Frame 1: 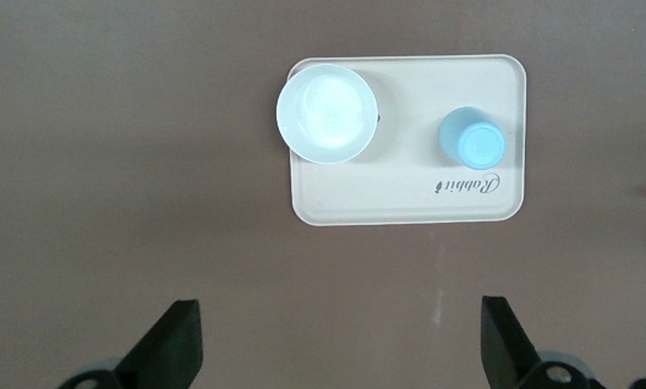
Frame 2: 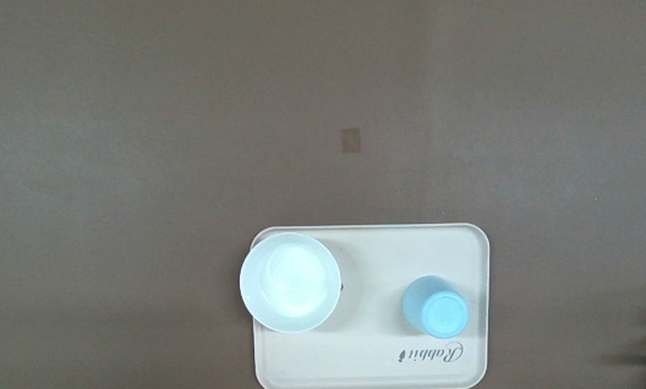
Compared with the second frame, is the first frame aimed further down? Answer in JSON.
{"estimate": "yes"}
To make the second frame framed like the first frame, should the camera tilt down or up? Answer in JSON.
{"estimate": "down"}
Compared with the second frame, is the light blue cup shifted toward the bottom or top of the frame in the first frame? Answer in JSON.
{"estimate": "top"}
